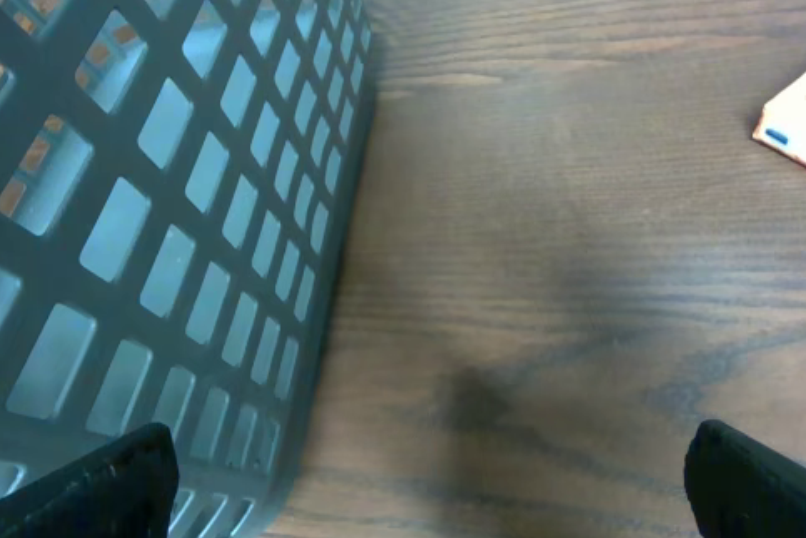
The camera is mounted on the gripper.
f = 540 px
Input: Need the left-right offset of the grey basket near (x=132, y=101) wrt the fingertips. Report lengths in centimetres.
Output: 7.4 cm left
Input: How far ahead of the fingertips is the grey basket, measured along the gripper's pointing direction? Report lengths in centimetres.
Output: 6.7 cm
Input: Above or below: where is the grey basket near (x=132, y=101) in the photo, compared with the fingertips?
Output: above
